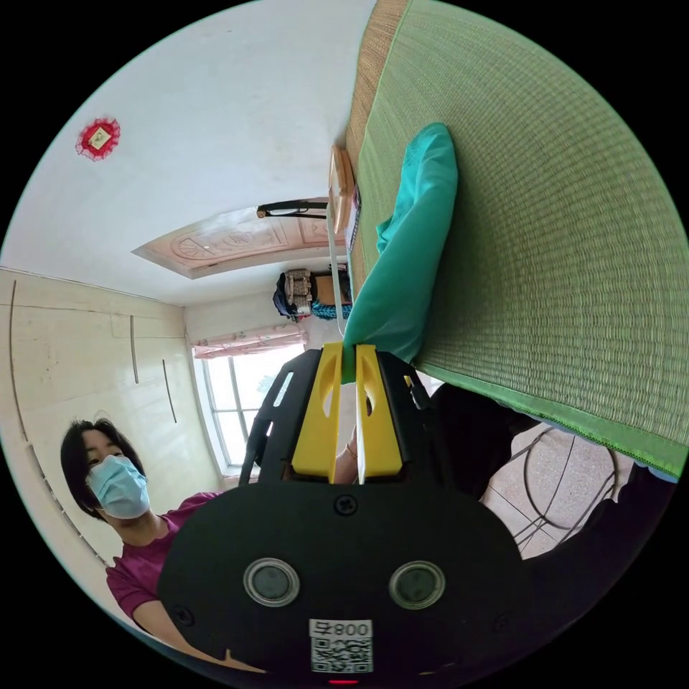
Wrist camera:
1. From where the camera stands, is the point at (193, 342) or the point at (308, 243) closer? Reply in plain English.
Closer: the point at (308, 243)
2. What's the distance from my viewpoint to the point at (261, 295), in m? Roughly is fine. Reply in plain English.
I'd estimate 3.7 m.
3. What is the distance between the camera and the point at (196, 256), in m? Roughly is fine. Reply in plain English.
Around 2.0 m.
